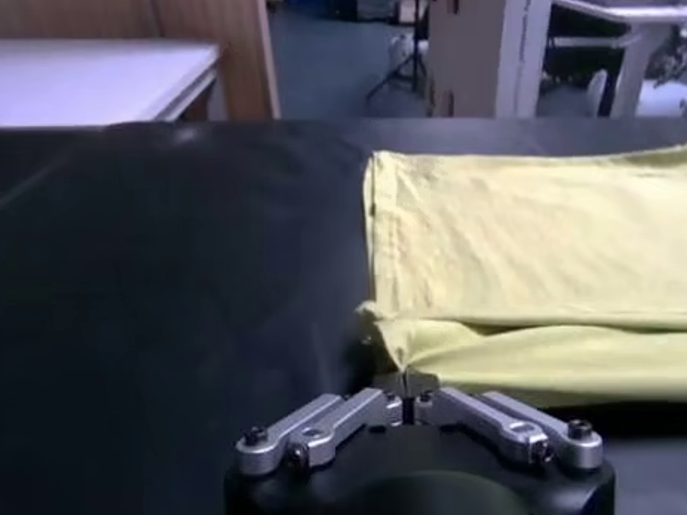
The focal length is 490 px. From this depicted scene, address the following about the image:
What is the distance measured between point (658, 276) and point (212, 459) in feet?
1.029

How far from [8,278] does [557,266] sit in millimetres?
411

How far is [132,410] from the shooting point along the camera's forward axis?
0.895 ft

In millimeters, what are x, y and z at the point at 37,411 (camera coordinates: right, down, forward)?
(-166, 84, 278)

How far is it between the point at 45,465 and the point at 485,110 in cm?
126.1

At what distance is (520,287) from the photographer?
1.066 feet

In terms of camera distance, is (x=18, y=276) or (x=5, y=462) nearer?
(x=5, y=462)

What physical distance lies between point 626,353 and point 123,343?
0.306 m

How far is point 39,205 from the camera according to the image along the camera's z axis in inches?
19.06

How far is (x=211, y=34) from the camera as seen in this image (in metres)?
1.162

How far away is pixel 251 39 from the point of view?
3.564ft

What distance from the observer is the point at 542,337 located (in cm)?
27.9

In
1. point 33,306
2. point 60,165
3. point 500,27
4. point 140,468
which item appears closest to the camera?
point 140,468

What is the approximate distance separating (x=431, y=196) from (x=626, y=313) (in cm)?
19.8

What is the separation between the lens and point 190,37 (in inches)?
47.71

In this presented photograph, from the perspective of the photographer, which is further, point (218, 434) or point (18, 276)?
point (18, 276)

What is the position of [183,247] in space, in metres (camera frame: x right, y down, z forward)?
(-0.129, -0.008, 0.407)

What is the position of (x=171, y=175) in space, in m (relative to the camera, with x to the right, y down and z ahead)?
(-0.176, -0.084, 0.520)

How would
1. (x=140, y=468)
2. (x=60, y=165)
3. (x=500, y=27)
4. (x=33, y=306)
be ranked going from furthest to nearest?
(x=500, y=27), (x=60, y=165), (x=33, y=306), (x=140, y=468)

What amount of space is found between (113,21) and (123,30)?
28 mm

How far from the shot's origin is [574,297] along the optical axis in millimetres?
312

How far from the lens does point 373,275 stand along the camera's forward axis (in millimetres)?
350

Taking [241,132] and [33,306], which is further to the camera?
[241,132]
